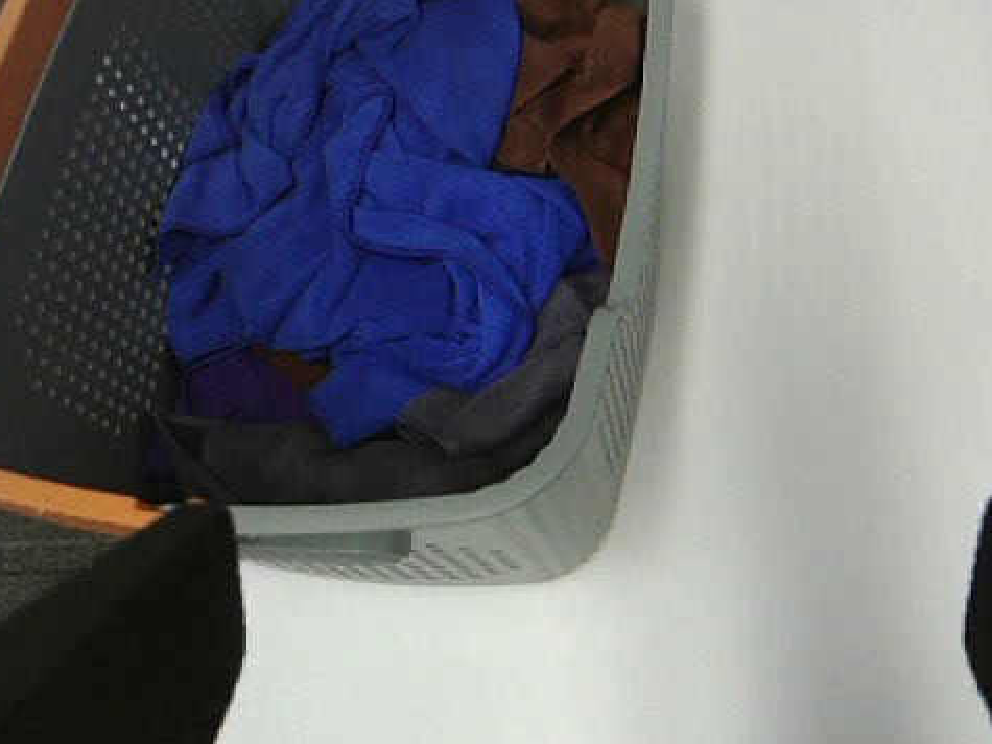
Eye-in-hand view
Operator: How far forward, along the gripper's axis, is the bright blue cloth at <343, 224> from the tips of the jaws? Reply in plain English.
Robot: Estimated 40.2 centimeters.
Operator: How far do the fingertips need to slide left or right to match up with the bright blue cloth at <343, 224>? Reply in plain English.
Robot: Around 12.7 centimeters to the left.
